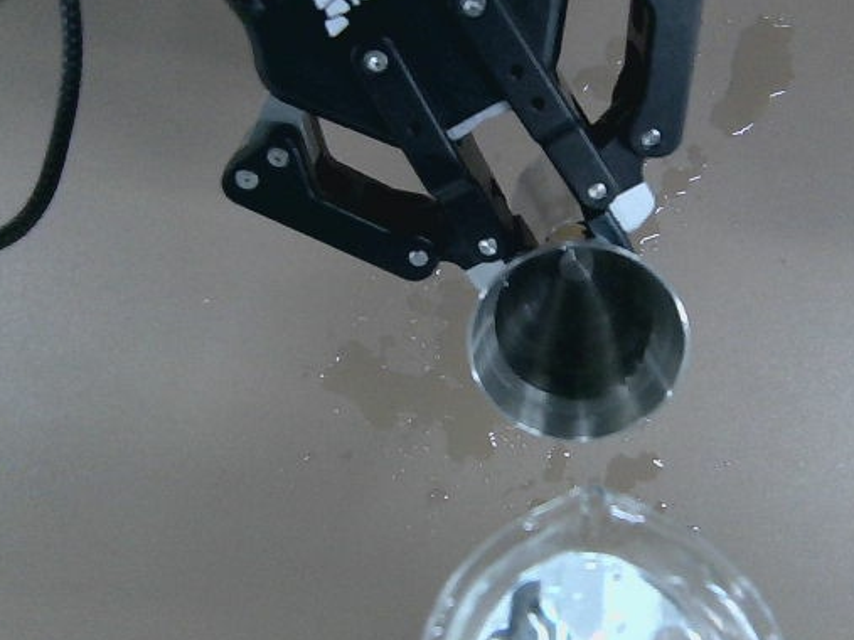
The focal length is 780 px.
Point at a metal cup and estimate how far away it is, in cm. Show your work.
Pixel: (576, 341)
Edges: (505, 269), (648, 412)
Size in the image = √((648 − 505)² + (412 − 269)²) = 202 px
True size ≈ 4.8 cm
Distance = focal length × true size ÷ size in the image = 780 × 4.8 ÷ 202 = 18.5 cm
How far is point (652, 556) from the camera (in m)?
0.42
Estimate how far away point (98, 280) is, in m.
0.39
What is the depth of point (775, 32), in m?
0.39
